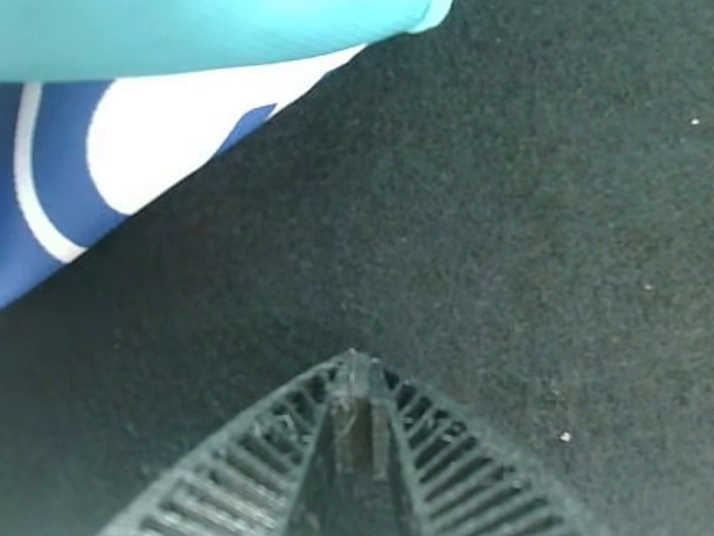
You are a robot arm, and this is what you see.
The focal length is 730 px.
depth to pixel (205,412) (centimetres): 16.6
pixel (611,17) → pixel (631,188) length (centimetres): 4.0
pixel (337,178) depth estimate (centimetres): 16.9
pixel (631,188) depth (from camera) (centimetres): 15.8
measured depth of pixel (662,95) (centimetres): 16.0
